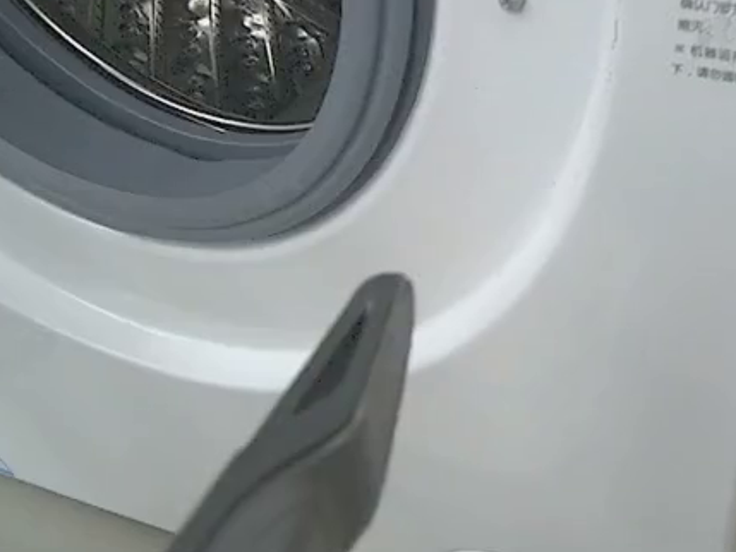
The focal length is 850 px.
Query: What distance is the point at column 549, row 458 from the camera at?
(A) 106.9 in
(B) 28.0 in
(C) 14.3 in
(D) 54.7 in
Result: C
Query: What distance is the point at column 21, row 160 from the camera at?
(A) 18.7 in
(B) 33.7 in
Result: A
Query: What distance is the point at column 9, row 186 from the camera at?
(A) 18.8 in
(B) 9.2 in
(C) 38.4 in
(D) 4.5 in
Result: A
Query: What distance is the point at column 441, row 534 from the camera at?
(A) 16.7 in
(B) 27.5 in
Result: A
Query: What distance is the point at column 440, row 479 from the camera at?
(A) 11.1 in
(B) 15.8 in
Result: B
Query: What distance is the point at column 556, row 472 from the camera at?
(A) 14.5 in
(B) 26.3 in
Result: A
